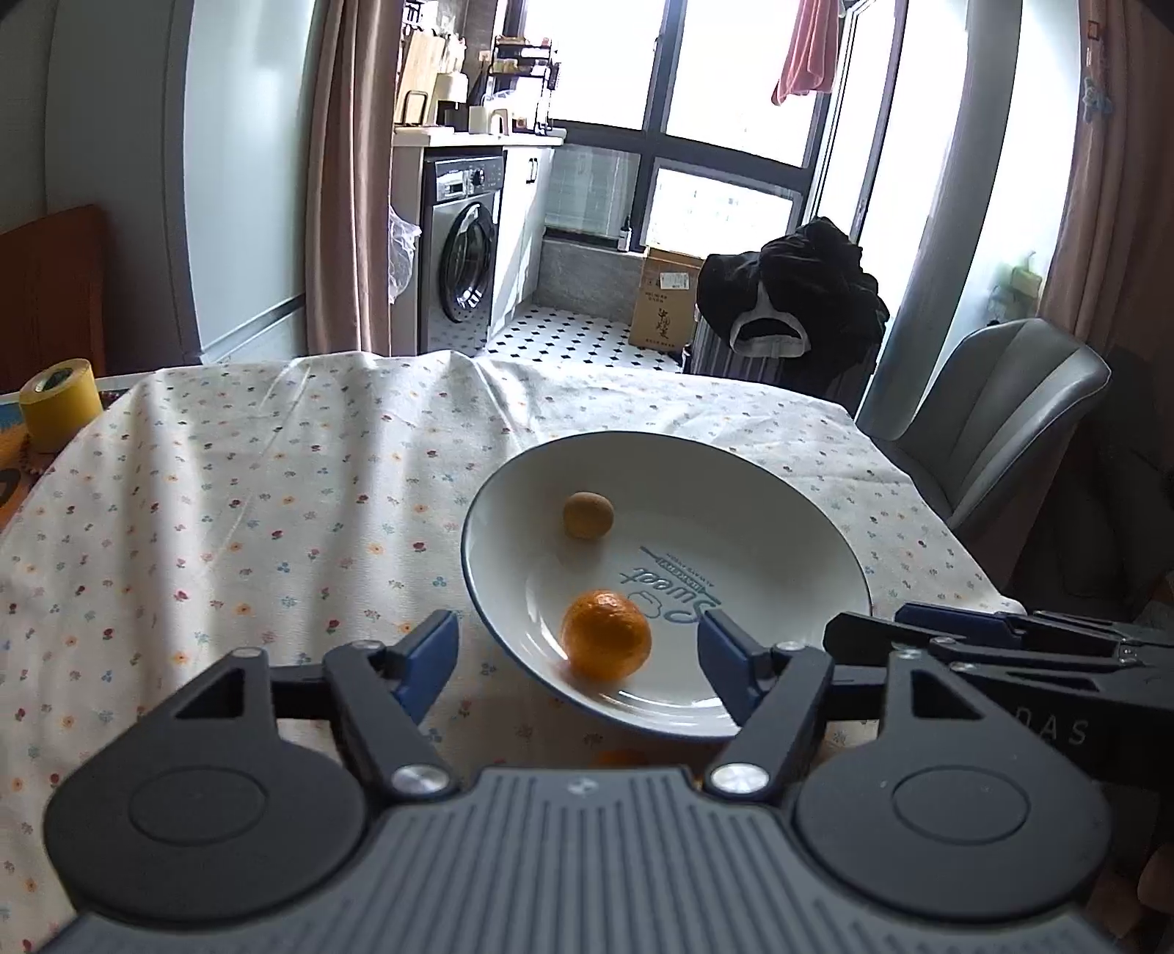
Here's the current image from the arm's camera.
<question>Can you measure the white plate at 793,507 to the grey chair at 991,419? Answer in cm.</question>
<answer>94.3 cm</answer>
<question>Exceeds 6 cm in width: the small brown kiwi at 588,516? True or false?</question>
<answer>false</answer>
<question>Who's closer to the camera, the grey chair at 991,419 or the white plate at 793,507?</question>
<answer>the white plate</answer>
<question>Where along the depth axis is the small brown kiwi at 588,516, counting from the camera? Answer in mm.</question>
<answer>298 mm</answer>
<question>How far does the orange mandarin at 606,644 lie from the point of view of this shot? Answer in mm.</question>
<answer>215 mm</answer>
